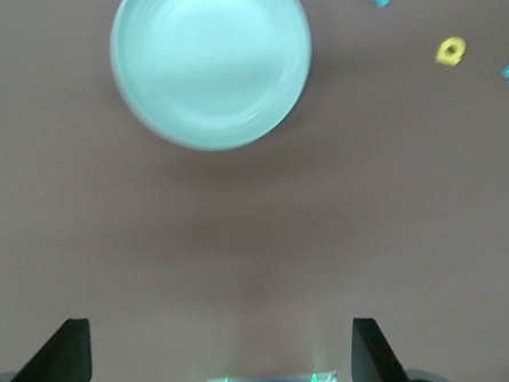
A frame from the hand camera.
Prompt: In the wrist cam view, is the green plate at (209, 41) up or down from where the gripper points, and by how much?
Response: 158mm up

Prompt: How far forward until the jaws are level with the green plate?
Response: 306mm

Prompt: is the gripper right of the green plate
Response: Yes

